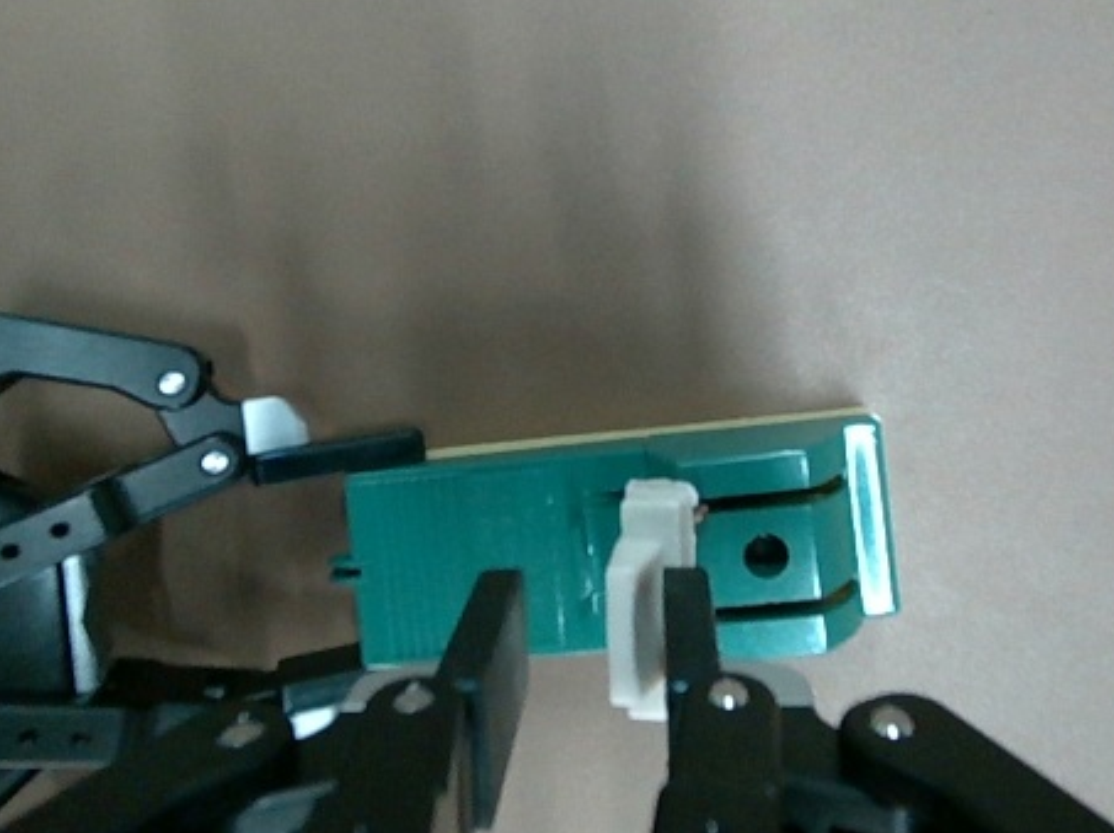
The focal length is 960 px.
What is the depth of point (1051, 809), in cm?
9.5
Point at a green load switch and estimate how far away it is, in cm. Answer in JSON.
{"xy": [795, 507], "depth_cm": 18.5}
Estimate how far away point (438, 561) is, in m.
0.21
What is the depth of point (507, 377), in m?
0.23
